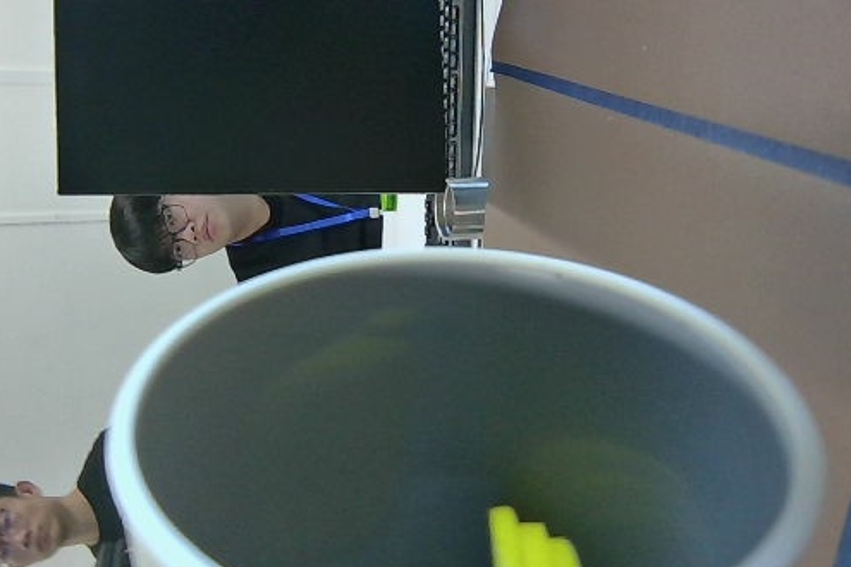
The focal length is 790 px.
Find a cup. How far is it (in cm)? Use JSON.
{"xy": [318, 437], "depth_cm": 13.5}
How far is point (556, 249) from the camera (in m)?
0.564
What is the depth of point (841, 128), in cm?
31.9
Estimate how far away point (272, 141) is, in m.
0.652
